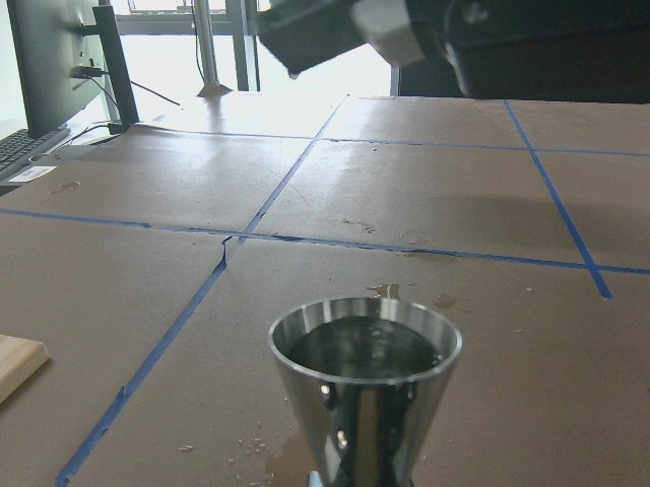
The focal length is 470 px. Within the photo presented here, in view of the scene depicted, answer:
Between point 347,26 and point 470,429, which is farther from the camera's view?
point 470,429

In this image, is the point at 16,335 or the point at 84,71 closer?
the point at 16,335

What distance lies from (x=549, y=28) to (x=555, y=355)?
0.358m

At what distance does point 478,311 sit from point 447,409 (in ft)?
0.420

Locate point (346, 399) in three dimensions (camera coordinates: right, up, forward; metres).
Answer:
(0.006, -0.044, 0.136)

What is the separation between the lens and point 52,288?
1.616 ft

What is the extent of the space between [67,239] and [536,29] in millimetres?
607

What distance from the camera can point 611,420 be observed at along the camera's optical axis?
33.8cm

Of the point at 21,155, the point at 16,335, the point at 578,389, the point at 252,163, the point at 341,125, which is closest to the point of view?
the point at 578,389

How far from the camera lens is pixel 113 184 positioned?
740 millimetres

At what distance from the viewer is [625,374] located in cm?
37.5

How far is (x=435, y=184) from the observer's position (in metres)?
0.723

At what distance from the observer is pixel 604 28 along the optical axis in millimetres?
96

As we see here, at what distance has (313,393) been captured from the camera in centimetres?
14.1

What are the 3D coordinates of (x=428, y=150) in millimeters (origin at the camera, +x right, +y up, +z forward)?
(187, 174, 862)

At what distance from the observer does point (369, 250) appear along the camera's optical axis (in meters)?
0.553

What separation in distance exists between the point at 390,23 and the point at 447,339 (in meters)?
0.099

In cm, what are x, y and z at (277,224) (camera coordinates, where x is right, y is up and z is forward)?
(-6.2, 2.8, 61.3)

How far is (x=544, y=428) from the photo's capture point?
13.10 inches

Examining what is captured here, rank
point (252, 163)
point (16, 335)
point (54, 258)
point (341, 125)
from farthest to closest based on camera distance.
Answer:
point (341, 125)
point (252, 163)
point (54, 258)
point (16, 335)

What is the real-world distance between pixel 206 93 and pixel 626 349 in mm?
1149

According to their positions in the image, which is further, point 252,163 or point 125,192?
point 252,163

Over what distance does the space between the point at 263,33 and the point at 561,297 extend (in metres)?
0.429
